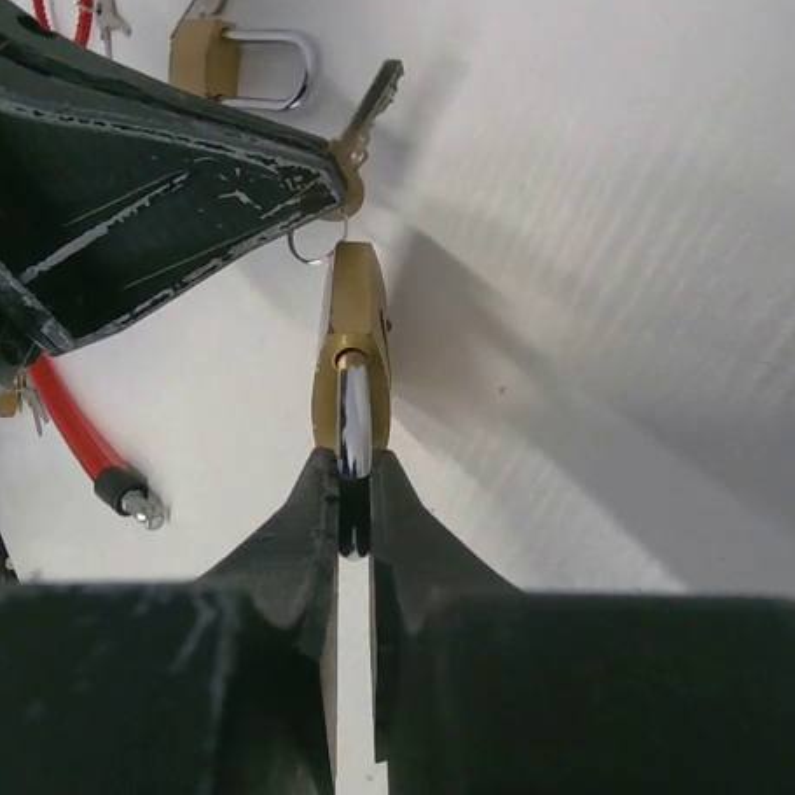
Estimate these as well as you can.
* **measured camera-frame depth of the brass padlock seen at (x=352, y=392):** 135 millimeters
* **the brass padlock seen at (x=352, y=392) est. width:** 14 millimeters
